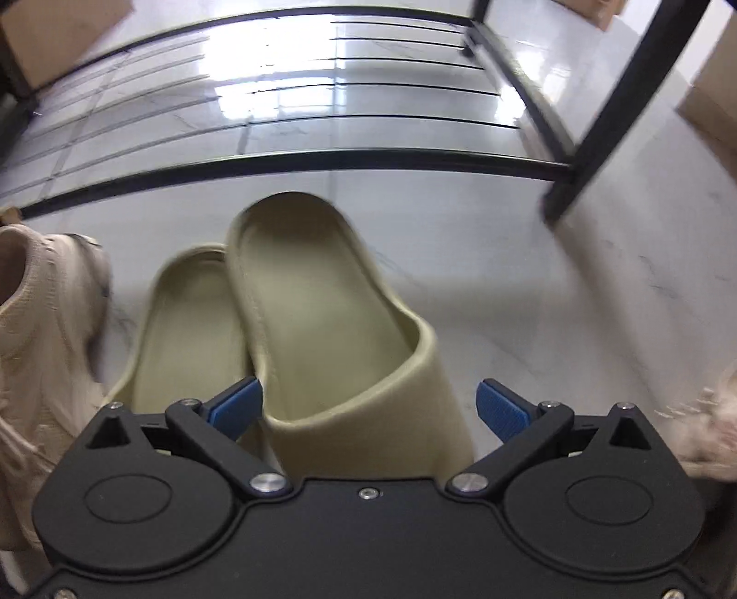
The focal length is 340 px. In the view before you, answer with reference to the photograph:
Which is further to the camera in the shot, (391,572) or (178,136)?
(178,136)

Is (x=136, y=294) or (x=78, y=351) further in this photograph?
(x=136, y=294)

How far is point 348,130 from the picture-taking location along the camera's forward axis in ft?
0.964

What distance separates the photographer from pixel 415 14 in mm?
332

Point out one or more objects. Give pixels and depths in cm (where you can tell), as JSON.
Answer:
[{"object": "olive slide sandal", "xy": [332, 323]}, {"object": "black shoe rack", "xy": [295, 161], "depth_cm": 21.3}]

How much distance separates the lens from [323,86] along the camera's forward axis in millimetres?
318

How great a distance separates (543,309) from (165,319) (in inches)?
10.91

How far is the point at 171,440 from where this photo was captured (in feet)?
0.248

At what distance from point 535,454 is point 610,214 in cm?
34.2

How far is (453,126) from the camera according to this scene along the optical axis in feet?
1.012

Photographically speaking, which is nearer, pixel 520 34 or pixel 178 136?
pixel 178 136

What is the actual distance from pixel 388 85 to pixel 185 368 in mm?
341

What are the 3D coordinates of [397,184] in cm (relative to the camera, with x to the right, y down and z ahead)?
(2.3, -9.8, 27.3)

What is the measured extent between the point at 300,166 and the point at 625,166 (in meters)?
0.410

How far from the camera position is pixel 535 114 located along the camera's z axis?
25.3cm

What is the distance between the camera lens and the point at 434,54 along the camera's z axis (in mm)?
365

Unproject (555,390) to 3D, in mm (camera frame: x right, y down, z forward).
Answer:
(137, 65, 221)

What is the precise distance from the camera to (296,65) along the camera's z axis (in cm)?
33.2
